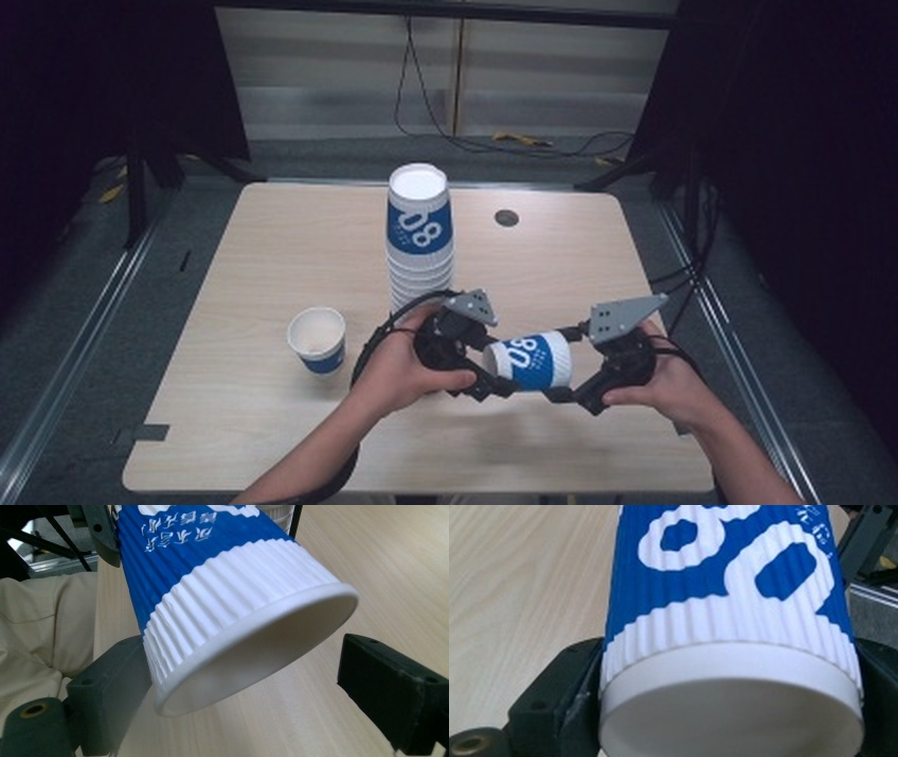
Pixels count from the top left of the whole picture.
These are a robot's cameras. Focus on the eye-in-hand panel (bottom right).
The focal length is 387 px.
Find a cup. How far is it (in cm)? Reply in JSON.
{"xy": [730, 561], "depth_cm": 7.5}
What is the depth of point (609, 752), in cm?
8.3
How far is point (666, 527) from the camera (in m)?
0.08
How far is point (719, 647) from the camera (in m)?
0.07
